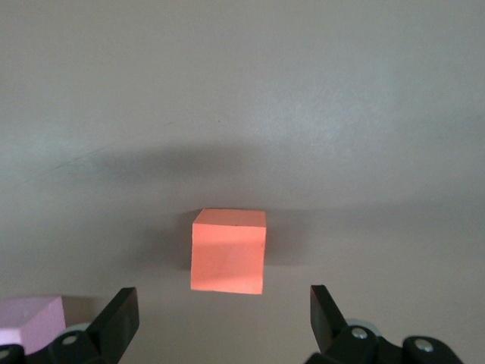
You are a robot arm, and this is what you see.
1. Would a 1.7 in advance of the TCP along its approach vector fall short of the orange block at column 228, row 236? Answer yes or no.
Yes.
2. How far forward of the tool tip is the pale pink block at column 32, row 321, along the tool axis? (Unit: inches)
4.4 in.
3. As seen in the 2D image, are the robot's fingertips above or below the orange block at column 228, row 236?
In the 2D image, the robot's fingertips are below the orange block at column 228, row 236.
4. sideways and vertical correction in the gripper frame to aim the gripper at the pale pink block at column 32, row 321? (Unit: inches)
Go 7.6 in left and 3.5 in down.
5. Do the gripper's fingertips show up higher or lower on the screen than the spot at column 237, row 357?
In the frame, the gripper's fingertips appear higher than the spot at column 237, row 357.
